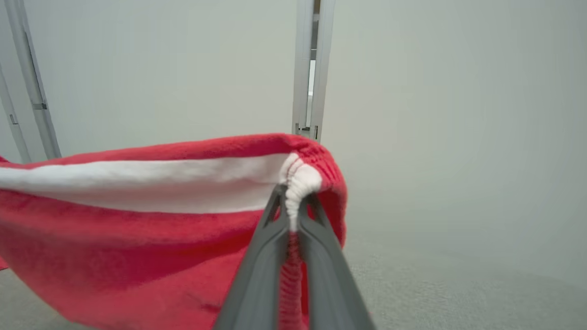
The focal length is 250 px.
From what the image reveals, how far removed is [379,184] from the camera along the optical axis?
66.2cm

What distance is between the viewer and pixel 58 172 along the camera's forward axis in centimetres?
12.8

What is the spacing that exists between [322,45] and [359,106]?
167 millimetres

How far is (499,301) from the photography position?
1.059ft

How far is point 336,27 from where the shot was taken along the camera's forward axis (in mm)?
574

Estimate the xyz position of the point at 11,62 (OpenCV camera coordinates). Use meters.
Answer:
(-0.976, -0.356, 0.793)

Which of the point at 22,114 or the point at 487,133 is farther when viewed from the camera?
the point at 22,114

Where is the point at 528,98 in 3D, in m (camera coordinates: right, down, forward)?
(0.485, -0.137, 0.521)

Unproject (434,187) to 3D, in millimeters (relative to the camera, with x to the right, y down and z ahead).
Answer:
(347, 56, 627)

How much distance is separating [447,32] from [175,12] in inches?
25.82

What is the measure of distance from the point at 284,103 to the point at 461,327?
556mm

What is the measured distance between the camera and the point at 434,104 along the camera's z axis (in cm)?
57.1

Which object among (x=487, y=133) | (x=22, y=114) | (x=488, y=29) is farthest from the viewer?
(x=22, y=114)

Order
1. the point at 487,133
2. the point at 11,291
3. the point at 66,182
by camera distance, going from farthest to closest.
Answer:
the point at 487,133
the point at 11,291
the point at 66,182

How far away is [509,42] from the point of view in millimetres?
500

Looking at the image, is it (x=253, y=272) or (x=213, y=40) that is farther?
(x=213, y=40)

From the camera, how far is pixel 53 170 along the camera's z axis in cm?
12.8

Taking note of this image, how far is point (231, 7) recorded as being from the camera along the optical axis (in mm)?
615

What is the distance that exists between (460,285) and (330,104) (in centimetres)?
44.8

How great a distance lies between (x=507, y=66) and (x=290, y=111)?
1.545 feet

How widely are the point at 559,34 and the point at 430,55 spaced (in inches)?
9.13

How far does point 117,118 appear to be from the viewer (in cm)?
82.3

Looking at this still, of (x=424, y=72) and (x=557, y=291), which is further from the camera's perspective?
(x=424, y=72)
